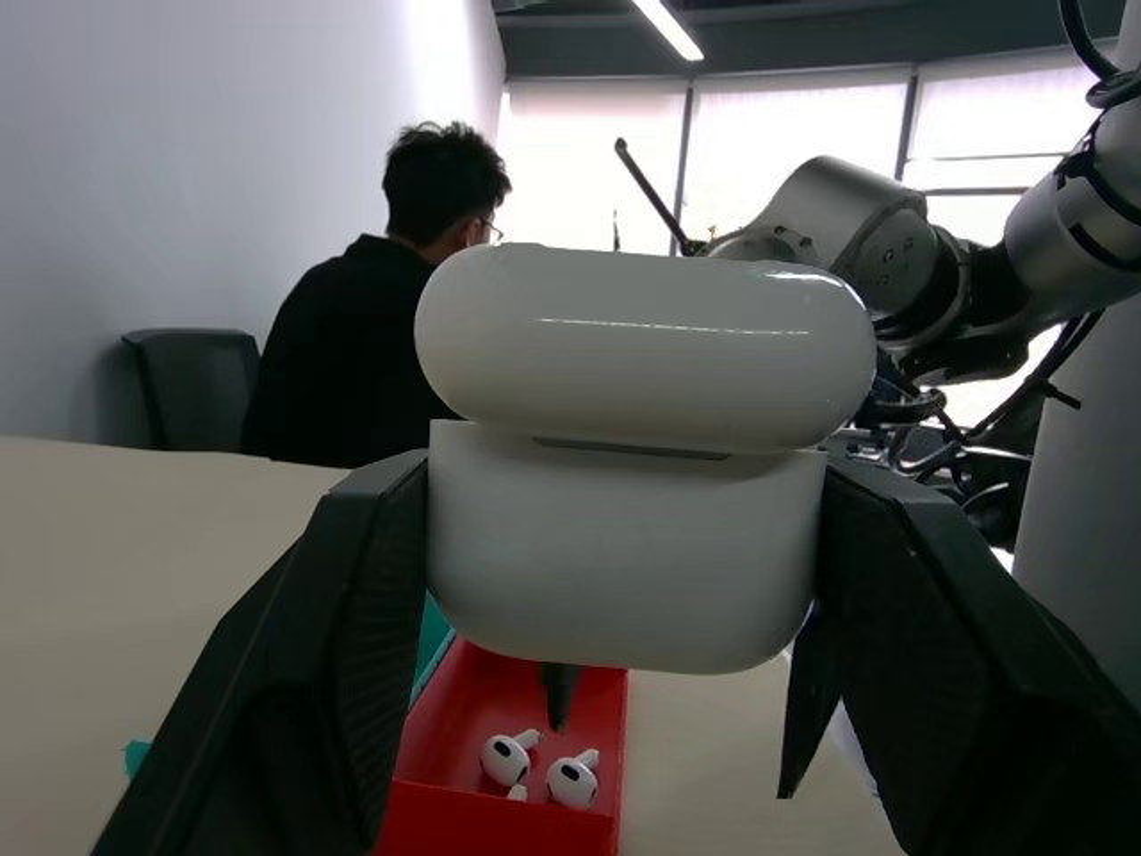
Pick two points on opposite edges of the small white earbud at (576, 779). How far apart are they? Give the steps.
Real size ≈ 1.9 cm
Endpoints: (548, 779), (596, 779)
Apparent size = 596 - 548 = 48 px
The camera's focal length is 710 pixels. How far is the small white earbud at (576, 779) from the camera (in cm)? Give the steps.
Distance = focal length · real size / apparent size = 710 · 1.9 / 48 = 28.1 cm
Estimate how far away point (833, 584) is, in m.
0.09
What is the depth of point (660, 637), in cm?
8.7
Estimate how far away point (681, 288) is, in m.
0.08
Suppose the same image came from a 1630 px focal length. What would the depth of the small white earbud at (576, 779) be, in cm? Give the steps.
Distance = focal length · real size / apparent size = 1630 · 1.9 / 48 = 64.5 cm
